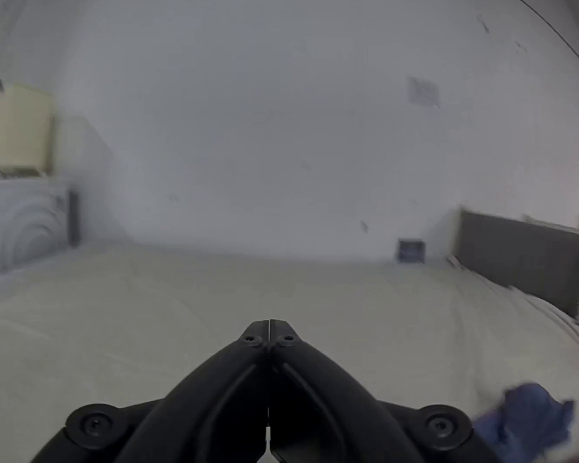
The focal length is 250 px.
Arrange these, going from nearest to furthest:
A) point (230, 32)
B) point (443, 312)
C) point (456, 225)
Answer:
point (443, 312) < point (230, 32) < point (456, 225)

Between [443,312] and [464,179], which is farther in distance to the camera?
[464,179]

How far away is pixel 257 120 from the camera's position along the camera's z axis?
111.2 centimetres

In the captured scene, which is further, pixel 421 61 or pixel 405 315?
pixel 421 61

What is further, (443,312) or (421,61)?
(421,61)

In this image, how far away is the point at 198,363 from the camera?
40.8 cm

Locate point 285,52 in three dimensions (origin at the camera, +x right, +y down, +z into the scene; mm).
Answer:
(0, -915, 1061)

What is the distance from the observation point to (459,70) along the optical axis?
1.135m

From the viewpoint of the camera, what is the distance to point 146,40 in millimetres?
972

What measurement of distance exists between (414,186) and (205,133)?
44.12 inches

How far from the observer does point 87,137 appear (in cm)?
103.5

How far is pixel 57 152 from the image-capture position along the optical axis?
1023 millimetres

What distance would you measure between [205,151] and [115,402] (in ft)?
3.577

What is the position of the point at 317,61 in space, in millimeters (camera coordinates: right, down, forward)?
(164, -867, 1082)

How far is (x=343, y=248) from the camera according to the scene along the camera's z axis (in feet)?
4.109

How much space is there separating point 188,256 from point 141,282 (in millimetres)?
341

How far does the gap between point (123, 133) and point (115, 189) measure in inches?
12.37

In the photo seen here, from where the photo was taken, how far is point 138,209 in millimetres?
1134

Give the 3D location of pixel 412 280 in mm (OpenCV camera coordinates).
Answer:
(519, 210, 965)

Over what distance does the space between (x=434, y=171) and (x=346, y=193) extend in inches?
21.80

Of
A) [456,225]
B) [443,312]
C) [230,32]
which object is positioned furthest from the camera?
[456,225]

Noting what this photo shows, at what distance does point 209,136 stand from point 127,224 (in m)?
0.646

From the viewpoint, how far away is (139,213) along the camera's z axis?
3.733 ft
